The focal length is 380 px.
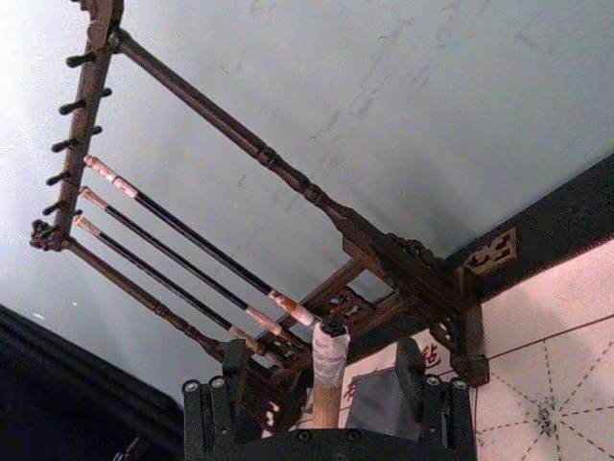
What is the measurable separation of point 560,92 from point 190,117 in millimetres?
331

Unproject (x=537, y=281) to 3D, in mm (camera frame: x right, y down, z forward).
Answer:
(163, 36, 262)

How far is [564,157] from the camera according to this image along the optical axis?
11.81 inches

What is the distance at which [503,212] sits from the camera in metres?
0.35

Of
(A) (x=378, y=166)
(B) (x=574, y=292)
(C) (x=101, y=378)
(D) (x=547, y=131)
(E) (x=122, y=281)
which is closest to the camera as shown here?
(B) (x=574, y=292)

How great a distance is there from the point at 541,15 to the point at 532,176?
123 millimetres

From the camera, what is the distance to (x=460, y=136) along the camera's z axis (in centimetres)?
31.8

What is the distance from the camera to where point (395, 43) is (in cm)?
28.9

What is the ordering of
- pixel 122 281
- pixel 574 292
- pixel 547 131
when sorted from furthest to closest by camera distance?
1. pixel 122 281
2. pixel 547 131
3. pixel 574 292

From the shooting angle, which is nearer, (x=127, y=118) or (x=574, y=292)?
(x=574, y=292)

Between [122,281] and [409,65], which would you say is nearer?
[409,65]

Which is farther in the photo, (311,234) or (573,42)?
(311,234)

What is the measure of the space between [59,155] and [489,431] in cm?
56.5

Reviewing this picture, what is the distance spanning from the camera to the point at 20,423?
814mm

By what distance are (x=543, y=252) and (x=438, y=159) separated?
114 mm

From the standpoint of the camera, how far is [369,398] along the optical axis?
0.767 ft

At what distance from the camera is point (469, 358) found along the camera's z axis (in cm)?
24.7

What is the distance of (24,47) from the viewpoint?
0.41m

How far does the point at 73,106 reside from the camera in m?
0.27

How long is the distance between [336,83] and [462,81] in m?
0.10

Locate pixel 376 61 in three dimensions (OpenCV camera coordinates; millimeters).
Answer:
(58, -136, 302)

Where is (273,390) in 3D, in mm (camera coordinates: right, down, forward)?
(-35, 181, 429)

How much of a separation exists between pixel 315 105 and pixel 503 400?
0.882ft
